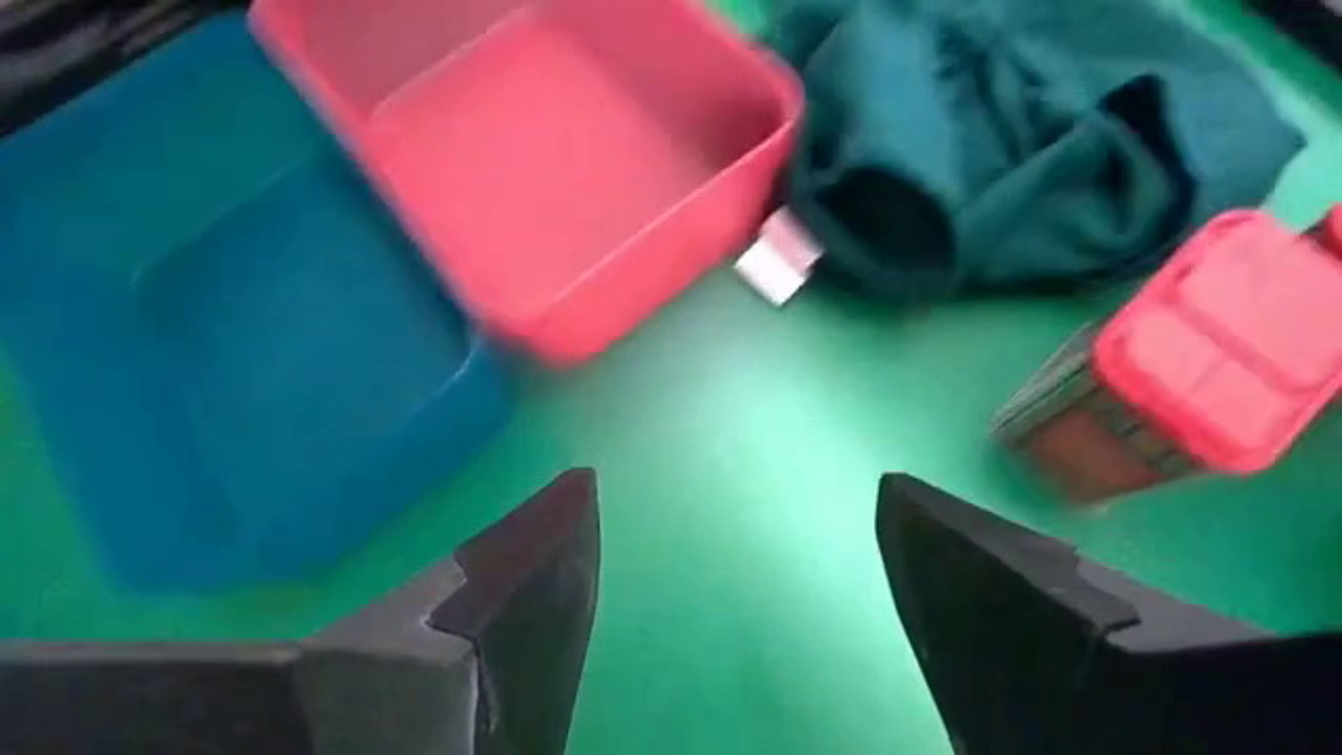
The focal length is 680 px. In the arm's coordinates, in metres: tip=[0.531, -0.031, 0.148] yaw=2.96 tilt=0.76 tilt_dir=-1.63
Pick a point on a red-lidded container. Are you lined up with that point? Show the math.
Red-lidded container: at (1181, 391)
Where the gripper would land if lowered vertically: (756, 586)
Offset right in the picture ≈ 0.108 m
Offset up in the picture ≈ 0.037 m
Picture right, in the arm's axes = (cos(yaw), sin(yaw)) = (cos(2.96), sin(2.96)) = (-0.984, 0.181)
Picture up, in the arm's axes = (-sin(yaw), cos(yaw)) = (-0.181, -0.984)
Move = offset right × picture right + offset up × picture up = 0.108 × (-0.984, 0.181) + 0.037 × (-0.181, -0.984) = (-0.113, -0.017) m
Target = tip + move = (0.531, -0.031) + (-0.113, -0.017) = (0.418, -0.048) m
Length of the move = √((-0.113)² + (-0.017)²) = 0.114 m
Lined up (within 0.02 m)? 0.114 ≥ 0.02, so no
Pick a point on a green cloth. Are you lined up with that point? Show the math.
Green cloth: at (1036, 133)
Where the gripper would land if lowered vertically: (756, 586)
Offset right in the picture ≈ 0.109 m
Offset up in the picture ≈ 0.153 m
Picture right, in the arm's axes = (cos(yaw), sin(yaw)) = (cos(2.96), sin(2.96)) = (-0.984, 0.181)
Picture up, in the arm's axes = (-sin(yaw), cos(yaw)) = (-0.181, -0.984)
Move = offset right × picture right + offset up × picture up = 0.109 × (-0.984, 0.181) + 0.153 × (-0.181, -0.984) = (-0.135, -0.131) m
Target = tip + move = (0.531, -0.031) + (-0.135, -0.131) = (0.396, -0.162) m
Length of the move = √((-0.135)² + (-0.131)²) = 0.188 m
Lined up (within 0.02 m)? 0.188 ≥ 0.02, so no
